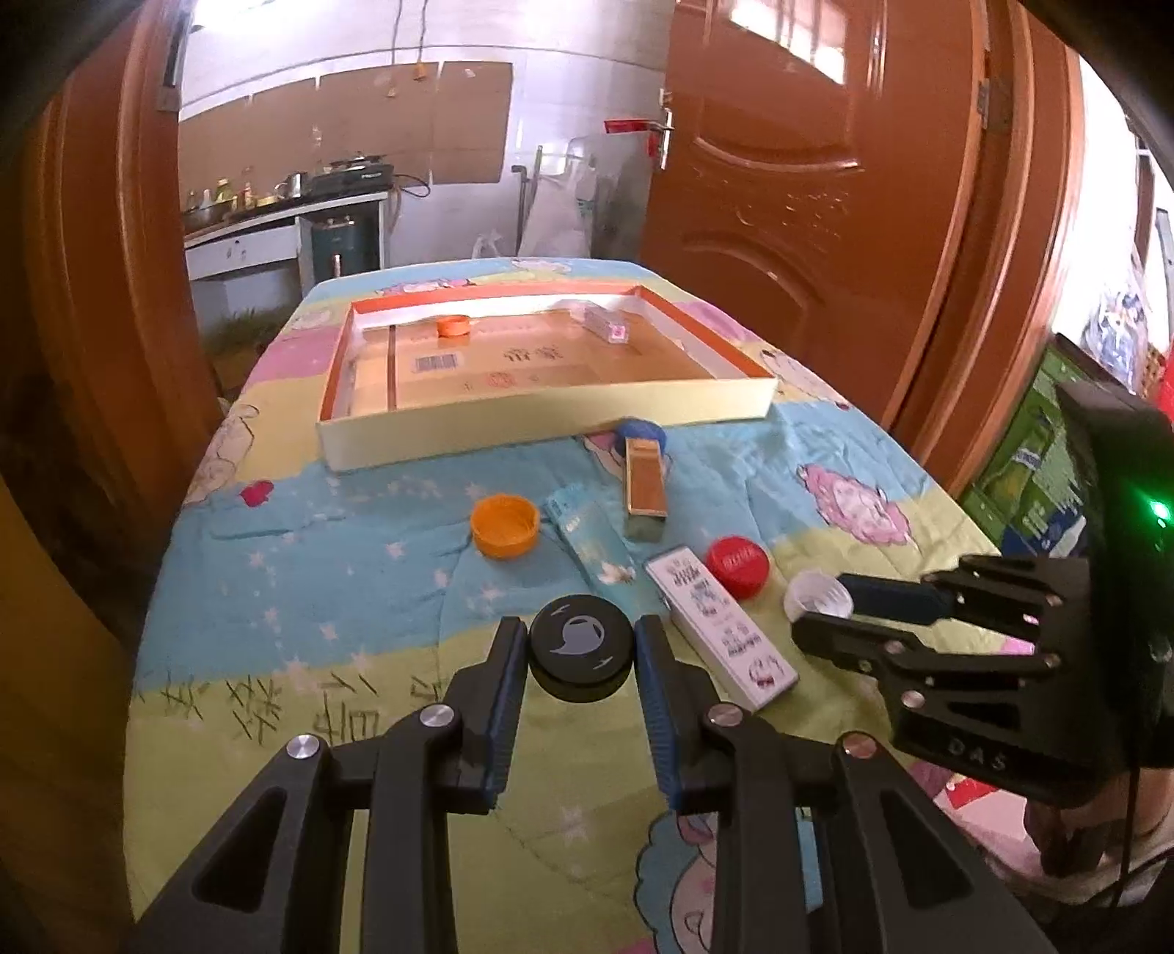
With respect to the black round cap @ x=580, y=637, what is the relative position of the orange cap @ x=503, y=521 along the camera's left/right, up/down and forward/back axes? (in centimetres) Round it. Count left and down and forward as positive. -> 3, -3, 8
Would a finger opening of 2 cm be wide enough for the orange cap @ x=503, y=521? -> no
